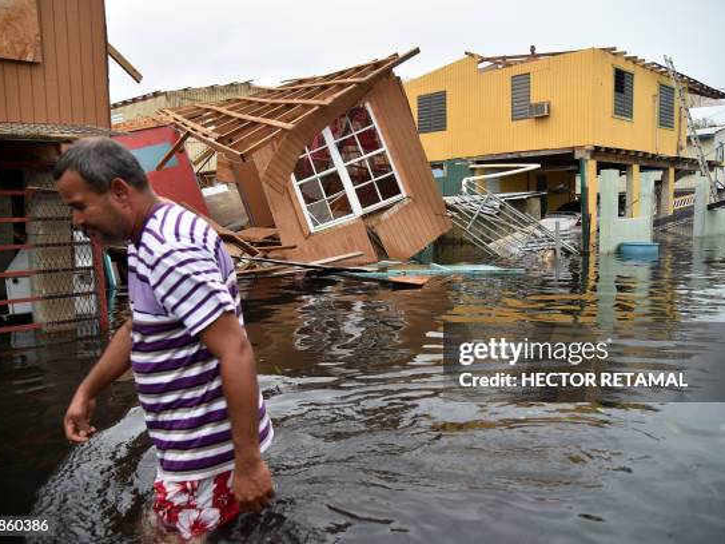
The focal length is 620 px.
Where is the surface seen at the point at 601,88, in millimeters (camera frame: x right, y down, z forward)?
(9782, -7486, 25119)

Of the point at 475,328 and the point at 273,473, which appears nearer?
the point at 273,473

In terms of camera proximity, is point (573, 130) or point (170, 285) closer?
point (170, 285)

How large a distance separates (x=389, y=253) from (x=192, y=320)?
598 inches

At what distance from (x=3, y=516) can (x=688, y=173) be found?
41428mm

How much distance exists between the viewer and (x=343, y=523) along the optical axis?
3492mm

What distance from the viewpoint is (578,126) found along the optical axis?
25099 millimetres

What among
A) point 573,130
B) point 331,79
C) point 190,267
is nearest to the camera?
point 190,267

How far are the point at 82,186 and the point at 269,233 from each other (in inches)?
562

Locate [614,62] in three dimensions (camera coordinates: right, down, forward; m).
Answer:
(10.60, -8.81, 25.78)

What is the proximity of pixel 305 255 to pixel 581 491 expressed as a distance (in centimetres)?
1258

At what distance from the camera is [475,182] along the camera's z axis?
977 inches

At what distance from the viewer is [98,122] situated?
9.86 metres

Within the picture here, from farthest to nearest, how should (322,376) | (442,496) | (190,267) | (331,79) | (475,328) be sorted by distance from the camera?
(331,79)
(475,328)
(322,376)
(442,496)
(190,267)

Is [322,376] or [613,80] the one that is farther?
[613,80]

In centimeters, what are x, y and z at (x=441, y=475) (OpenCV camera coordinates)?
(52, 135, 408)

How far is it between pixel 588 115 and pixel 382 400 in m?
22.4

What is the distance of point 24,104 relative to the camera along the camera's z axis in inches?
360

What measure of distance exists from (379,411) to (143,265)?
3651mm

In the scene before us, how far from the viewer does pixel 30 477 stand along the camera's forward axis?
4156 millimetres

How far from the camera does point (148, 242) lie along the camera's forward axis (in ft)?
6.98

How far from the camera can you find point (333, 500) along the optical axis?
3.78 meters

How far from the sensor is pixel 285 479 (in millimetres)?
4085
